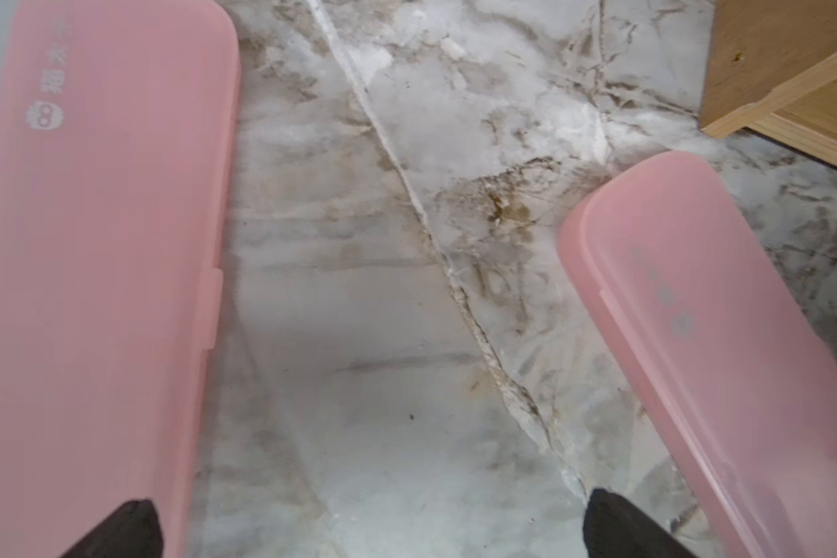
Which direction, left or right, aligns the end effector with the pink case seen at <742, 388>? right
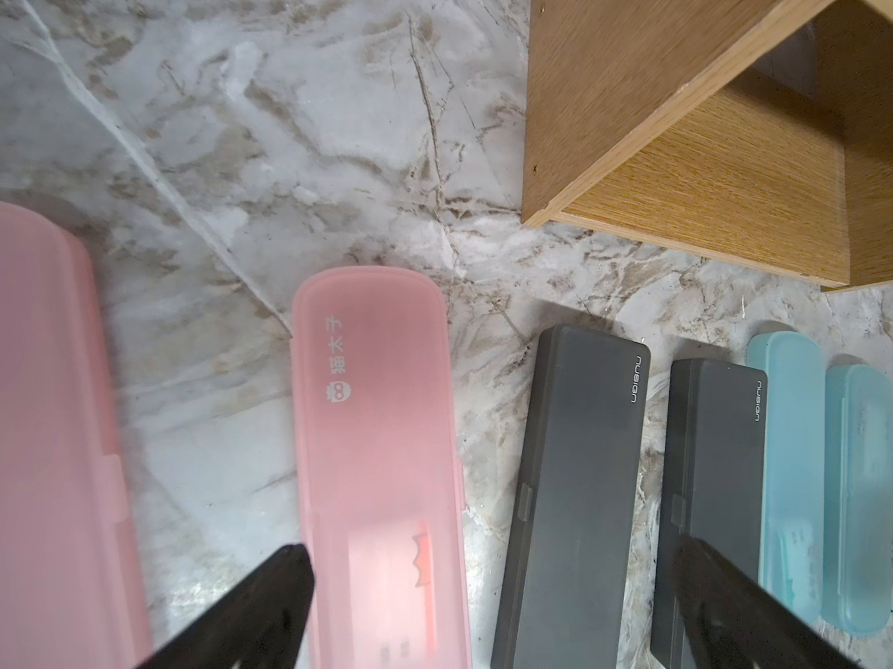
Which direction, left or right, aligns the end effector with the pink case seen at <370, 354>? left
